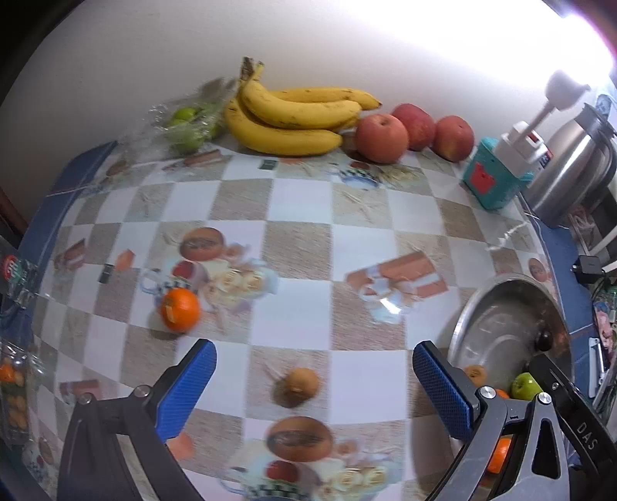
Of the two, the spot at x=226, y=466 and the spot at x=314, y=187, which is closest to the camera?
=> spot at x=226, y=466
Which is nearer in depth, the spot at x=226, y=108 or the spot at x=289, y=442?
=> spot at x=289, y=442
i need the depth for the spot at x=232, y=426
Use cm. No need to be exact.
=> 15
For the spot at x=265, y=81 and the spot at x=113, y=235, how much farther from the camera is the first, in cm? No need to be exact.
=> 7
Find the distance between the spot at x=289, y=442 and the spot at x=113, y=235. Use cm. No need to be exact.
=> 31
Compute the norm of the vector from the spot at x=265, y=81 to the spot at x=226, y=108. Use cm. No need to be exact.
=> 10
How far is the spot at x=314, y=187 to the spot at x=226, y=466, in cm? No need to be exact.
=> 29
